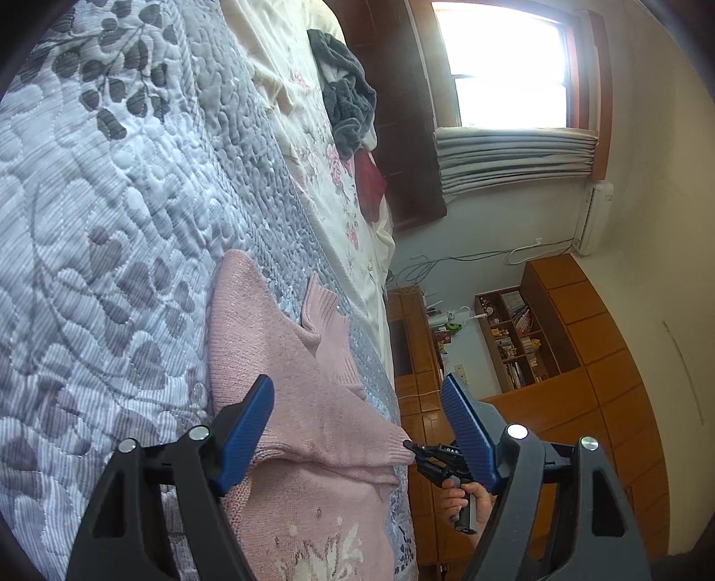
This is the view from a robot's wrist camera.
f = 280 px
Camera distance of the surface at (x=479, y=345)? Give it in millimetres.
Its depth is about 2647 millimetres.

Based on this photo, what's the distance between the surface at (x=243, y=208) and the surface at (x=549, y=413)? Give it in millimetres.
About 2136 millimetres.

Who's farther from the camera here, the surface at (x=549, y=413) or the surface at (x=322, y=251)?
That would be the surface at (x=549, y=413).

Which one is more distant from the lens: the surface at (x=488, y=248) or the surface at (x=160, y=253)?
The surface at (x=488, y=248) sits farther back.

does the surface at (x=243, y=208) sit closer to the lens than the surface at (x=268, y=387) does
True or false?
False.

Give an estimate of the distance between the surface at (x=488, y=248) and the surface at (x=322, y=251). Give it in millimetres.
Just about 2252 millimetres.

